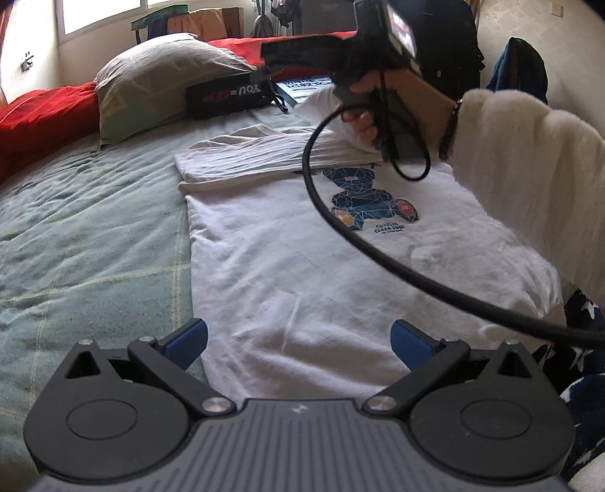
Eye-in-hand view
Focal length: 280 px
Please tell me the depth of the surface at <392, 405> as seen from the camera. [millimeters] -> The surface at <392, 405> lies at roughly 59 millimetres from the camera.
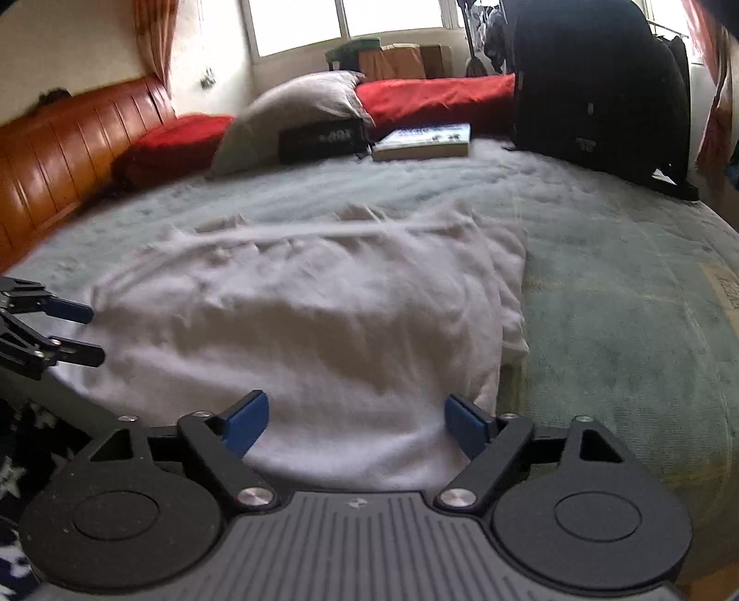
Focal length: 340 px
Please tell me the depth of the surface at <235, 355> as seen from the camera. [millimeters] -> The surface at <235, 355> lies at roughly 205 millimetres from the camera.
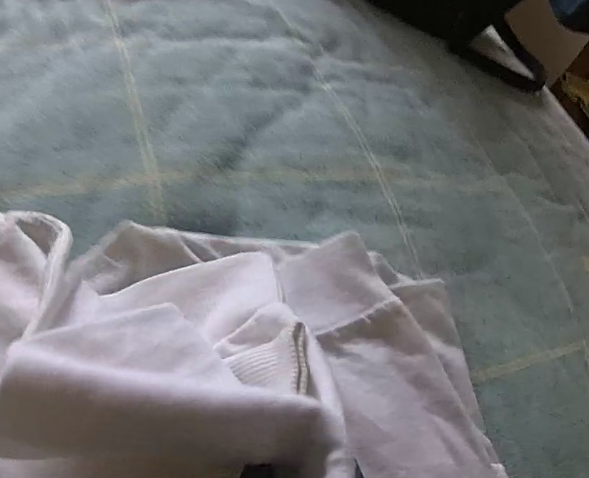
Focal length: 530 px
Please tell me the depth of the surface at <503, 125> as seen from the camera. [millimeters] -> The surface at <503, 125> lies at roughly 526 millimetres from the camera.
